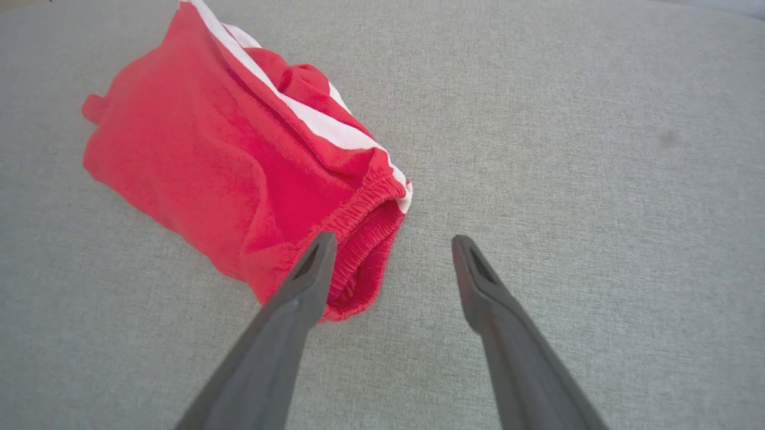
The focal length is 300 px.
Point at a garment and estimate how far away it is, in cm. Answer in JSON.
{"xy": [232, 148], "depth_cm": 19.2}
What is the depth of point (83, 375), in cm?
18.9
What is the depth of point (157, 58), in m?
0.238
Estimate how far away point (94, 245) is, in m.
0.212
